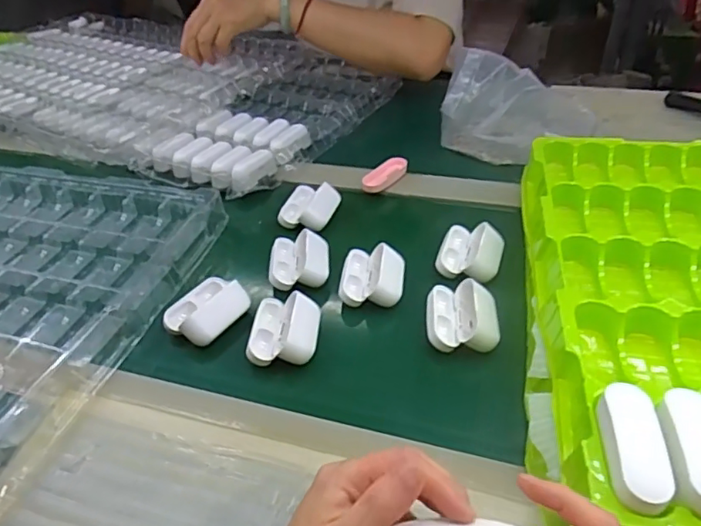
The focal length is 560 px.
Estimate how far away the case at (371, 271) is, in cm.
49.2
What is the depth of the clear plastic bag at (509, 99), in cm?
63.9
